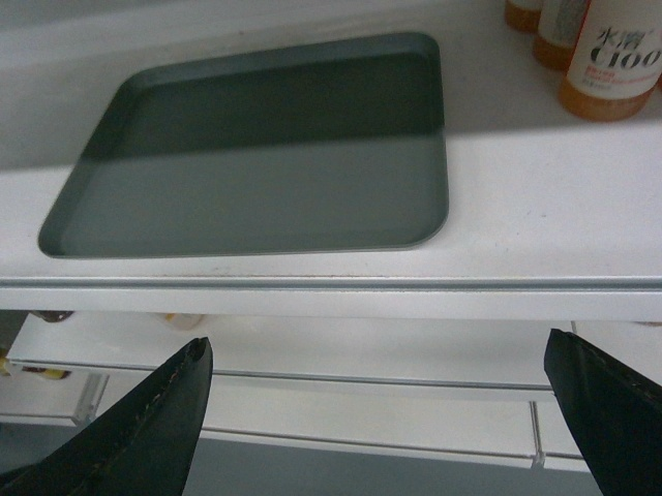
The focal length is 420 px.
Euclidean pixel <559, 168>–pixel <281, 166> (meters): 0.216
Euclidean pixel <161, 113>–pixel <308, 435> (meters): 0.580
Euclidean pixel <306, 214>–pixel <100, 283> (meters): 0.180
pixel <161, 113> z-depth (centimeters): 44.1
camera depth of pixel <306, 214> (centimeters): 32.0
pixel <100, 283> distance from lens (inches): 13.4
